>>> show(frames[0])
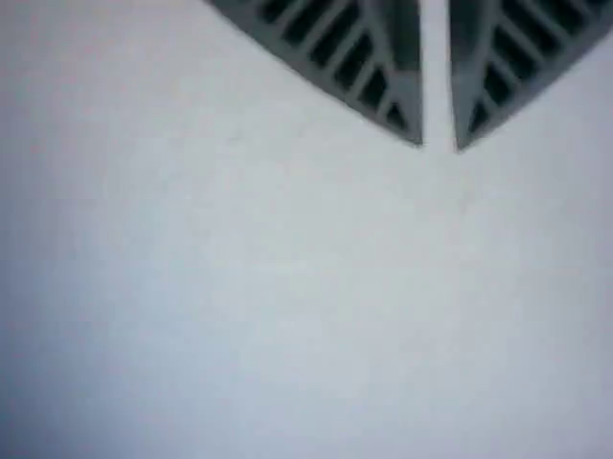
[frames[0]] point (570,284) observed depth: 11.6in
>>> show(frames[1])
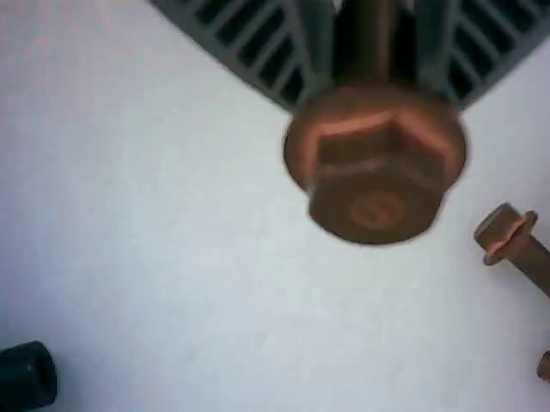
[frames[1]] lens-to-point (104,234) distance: 10.2in
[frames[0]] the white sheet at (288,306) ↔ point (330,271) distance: 1.5in
